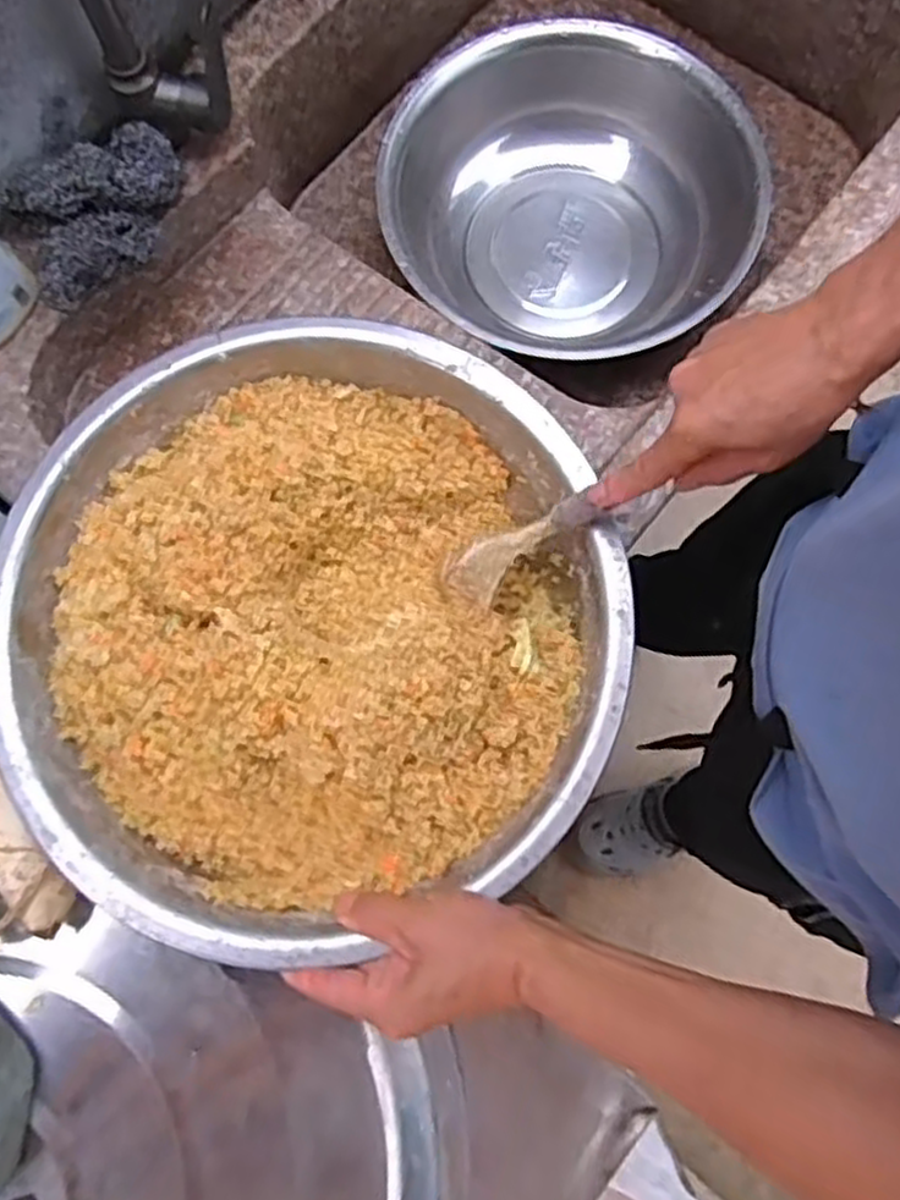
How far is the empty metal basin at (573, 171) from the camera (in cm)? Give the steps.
Endpoints: (375, 191), (771, 191)
Real size ≈ 38.3 cm
Size in the image = 771 - 375 = 396 px
Focal length ≈ 900 px
Depth = focal length × real size / size in the image = 900 × 38.3 / 396 = 87.0 cm
